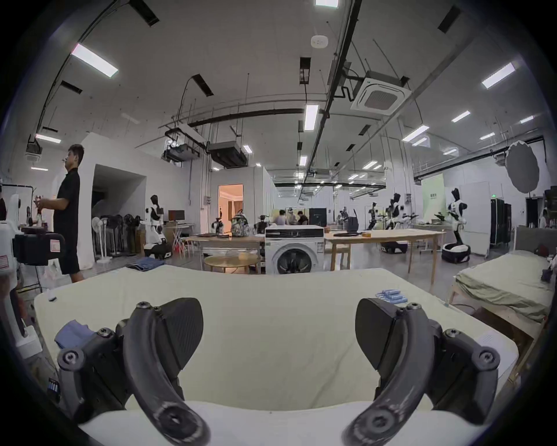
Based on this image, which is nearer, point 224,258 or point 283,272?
point 283,272

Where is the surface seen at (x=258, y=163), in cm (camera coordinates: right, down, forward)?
(-122.8, -369.0, 971.9)

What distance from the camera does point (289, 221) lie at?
676.7 centimetres

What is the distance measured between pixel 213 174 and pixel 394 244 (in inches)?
280.96

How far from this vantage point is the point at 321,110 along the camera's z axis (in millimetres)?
3547

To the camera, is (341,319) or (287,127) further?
(287,127)

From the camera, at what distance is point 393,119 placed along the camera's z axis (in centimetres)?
401.7

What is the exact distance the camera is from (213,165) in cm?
671.7

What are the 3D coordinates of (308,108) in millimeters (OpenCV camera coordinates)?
(697, -2629, 3172)

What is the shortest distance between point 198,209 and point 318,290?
6241 millimetres

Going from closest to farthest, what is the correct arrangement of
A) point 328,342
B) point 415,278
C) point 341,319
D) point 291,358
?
point 291,358, point 328,342, point 341,319, point 415,278

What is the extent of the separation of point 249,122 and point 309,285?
764.0 centimetres

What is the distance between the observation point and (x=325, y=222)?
331.18 inches

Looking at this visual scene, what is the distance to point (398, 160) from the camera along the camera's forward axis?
17.386 ft

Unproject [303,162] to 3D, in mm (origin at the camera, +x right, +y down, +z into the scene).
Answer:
(1188, -2828, 7349)

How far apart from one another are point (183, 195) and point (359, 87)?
6658 millimetres

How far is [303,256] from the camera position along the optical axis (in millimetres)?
1651

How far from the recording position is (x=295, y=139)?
8254 millimetres

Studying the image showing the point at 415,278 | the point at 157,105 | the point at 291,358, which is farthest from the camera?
the point at 157,105

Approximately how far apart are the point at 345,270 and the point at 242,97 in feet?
20.798

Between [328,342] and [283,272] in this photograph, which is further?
[283,272]

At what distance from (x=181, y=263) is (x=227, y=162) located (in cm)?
432.0

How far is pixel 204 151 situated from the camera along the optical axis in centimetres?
595.2
